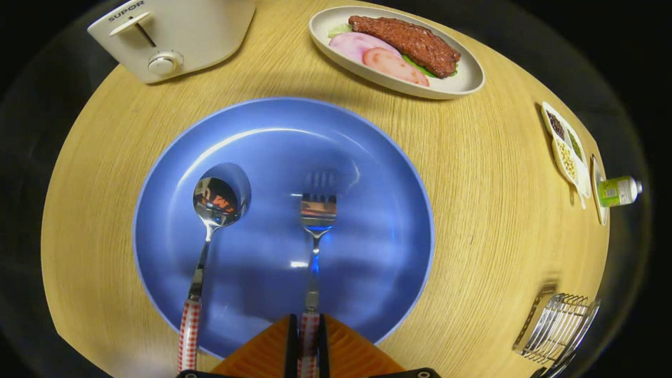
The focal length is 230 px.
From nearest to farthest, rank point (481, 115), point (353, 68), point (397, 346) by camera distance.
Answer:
point (397, 346)
point (353, 68)
point (481, 115)

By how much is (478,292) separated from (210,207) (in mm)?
243

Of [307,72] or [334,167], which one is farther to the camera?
[307,72]

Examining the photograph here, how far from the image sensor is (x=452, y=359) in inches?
5.98

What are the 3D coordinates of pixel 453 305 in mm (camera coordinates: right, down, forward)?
(110, 112, 166)

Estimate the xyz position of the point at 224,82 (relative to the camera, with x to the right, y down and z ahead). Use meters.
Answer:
(-0.106, -0.130, 0.195)

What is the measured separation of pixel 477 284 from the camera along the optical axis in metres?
0.173

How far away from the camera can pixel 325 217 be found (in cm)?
15.3

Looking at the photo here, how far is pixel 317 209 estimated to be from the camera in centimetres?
15.4

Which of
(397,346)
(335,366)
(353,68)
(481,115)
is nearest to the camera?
(335,366)

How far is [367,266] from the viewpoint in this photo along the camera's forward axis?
156 millimetres

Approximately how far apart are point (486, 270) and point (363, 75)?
235 mm

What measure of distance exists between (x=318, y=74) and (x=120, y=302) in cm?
33.0

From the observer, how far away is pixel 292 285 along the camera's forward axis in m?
0.149

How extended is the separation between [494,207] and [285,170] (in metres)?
0.197

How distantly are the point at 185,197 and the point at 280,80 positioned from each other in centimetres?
15.0

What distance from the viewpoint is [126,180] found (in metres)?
0.158

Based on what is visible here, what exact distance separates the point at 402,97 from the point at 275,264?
20.8 centimetres

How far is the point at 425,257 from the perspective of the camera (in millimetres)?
140

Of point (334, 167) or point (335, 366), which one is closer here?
point (335, 366)

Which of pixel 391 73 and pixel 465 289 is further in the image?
pixel 391 73

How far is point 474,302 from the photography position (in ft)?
0.552

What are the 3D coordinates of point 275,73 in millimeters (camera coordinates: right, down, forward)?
(-55, -136, 203)
